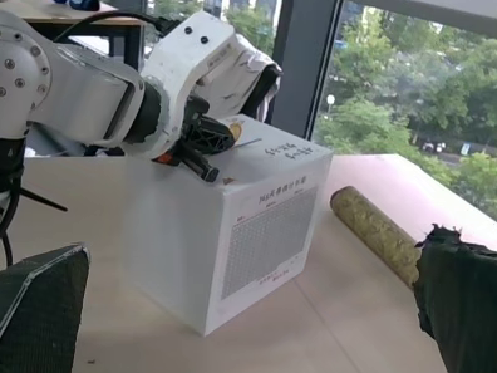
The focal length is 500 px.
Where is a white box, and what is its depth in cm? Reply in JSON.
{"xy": [211, 248], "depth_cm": 39.6}
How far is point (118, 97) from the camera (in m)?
0.312
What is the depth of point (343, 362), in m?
0.438
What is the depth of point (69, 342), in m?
0.090
